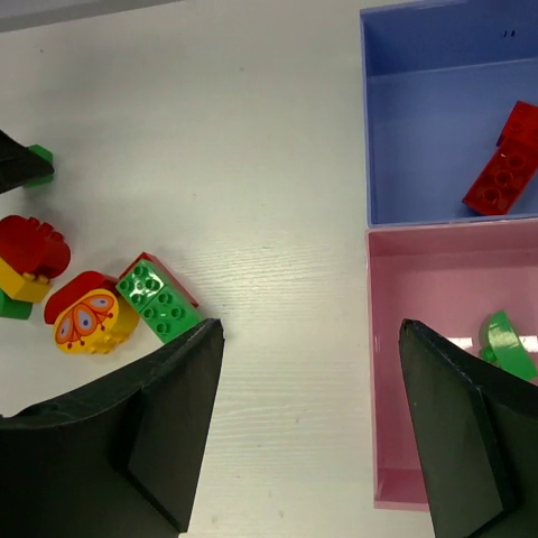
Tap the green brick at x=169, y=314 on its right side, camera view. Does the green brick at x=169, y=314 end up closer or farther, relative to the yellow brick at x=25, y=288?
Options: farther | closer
closer
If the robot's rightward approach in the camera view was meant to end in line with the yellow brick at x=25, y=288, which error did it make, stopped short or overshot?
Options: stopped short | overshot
overshot
